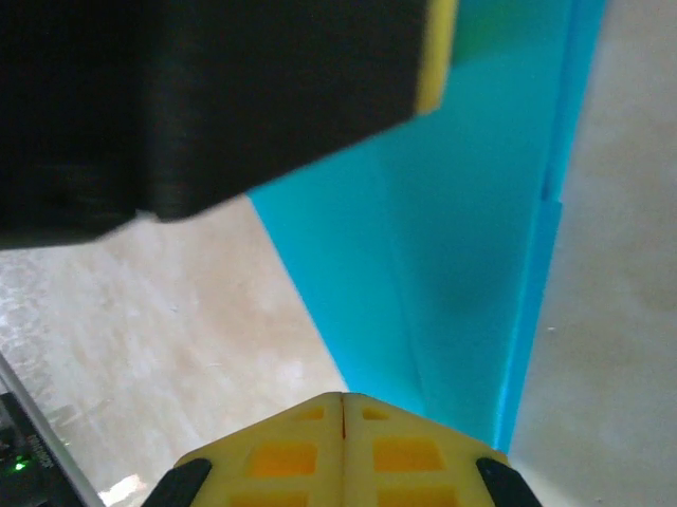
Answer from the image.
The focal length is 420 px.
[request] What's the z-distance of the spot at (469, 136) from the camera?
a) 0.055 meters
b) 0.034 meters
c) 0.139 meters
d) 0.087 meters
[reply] d
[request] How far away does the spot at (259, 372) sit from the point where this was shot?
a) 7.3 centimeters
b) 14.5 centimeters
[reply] b
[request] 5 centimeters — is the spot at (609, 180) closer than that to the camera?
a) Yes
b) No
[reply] b
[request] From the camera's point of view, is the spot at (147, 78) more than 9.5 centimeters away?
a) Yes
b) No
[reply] b
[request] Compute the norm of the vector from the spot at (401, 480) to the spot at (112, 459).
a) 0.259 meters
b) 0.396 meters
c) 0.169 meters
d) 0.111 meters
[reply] a
